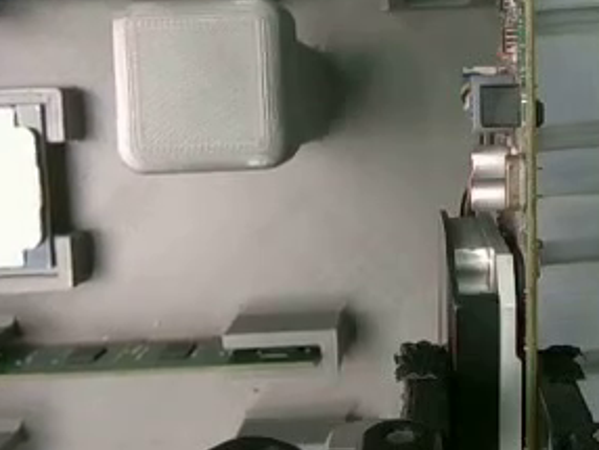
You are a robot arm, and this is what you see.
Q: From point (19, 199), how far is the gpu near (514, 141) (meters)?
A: Roughly 0.179 meters in a straight line.
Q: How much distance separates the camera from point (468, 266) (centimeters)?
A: 14.6 centimeters.
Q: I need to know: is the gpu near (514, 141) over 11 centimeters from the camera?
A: Yes
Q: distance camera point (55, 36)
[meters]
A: Depth: 0.285 meters.
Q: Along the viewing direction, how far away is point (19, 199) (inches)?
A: Maybe 11.0 inches.
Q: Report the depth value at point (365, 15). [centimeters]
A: Point (365, 15) sits about 27.2 centimeters away.
